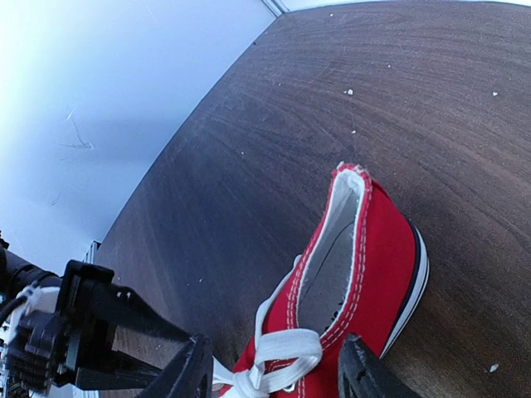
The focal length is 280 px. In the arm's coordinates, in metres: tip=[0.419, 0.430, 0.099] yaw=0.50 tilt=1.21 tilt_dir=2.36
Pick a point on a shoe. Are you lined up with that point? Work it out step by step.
Shoe: at (358, 279)
Spot straight below the gripper: (284, 349)
Offset right in the image ≈ 0.030 m
Offset up in the image ≈ 0.024 m
Image right, in the arm's axes = (cos(yaw), sin(yaw)) = (cos(0.50), sin(0.50)) = (0.878, 0.479)
Image up, in the arm's axes = (-sin(yaw), cos(yaw)) = (-0.479, 0.878)
Move = offset right * image right + offset up * image up = 0.030 * (0.878, 0.479) + 0.024 * (-0.479, 0.878) = (0.015, 0.035) m
Goal = tip + move = (0.419, 0.430) + (0.015, 0.035) = (0.434, 0.465) m
Distance to move = sqrt(0.015^2 + 0.035^2) = 0.038 m
Lined up (within 0.02 m)? 0.038 >= 0.02, so no
